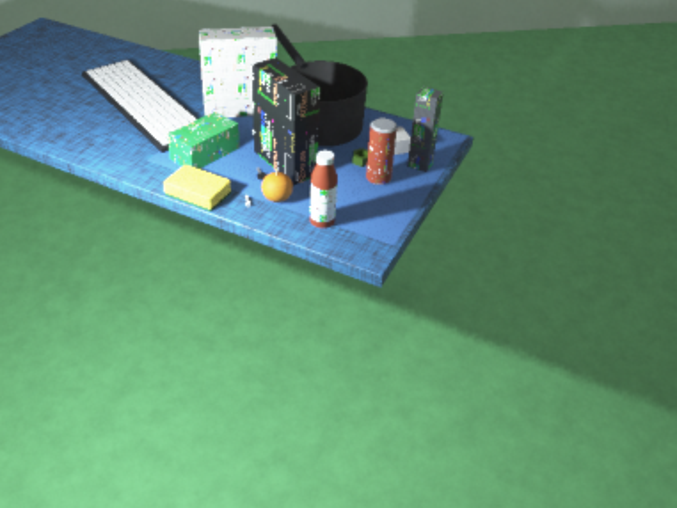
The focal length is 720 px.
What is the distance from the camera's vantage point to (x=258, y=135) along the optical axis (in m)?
1.518

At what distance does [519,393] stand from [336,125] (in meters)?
1.087

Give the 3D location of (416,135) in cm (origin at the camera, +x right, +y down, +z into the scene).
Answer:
(16.3, -24.8, 149.0)

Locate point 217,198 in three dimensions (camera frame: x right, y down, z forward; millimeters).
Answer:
(-237, -111, 1400)

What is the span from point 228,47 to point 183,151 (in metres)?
0.267

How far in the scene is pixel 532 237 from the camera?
275.5cm

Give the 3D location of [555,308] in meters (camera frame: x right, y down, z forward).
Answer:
(0.733, 0.180, 2.473)

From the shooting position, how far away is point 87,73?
177.1 cm

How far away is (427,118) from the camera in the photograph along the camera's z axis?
1.452 meters

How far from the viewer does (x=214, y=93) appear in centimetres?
161.6

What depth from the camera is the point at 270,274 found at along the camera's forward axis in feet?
8.291

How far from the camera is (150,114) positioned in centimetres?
162.9

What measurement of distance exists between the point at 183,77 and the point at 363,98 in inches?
20.58

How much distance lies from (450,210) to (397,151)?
51.95 inches

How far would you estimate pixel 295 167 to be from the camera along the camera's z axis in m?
1.448

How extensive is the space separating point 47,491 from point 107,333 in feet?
1.773

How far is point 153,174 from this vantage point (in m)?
1.480
